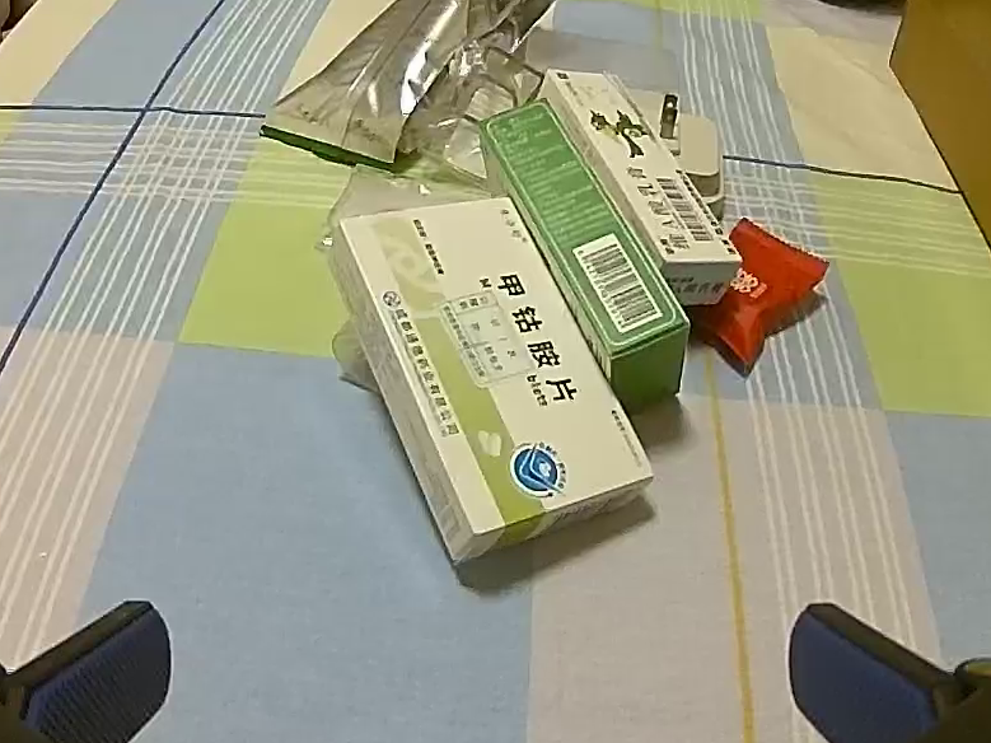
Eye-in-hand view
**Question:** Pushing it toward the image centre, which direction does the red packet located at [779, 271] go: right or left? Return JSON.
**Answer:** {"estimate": "left"}

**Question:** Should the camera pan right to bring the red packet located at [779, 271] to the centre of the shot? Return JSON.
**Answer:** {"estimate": "yes"}

